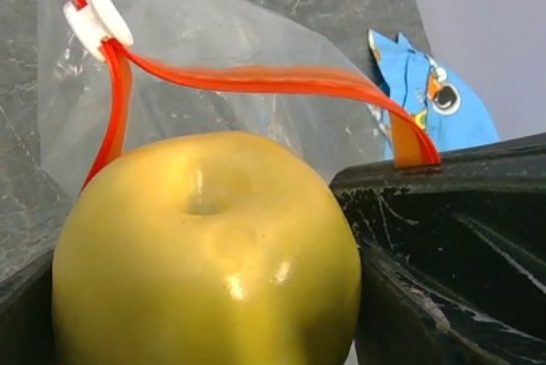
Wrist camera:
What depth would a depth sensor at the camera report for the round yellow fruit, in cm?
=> 9.7 cm.
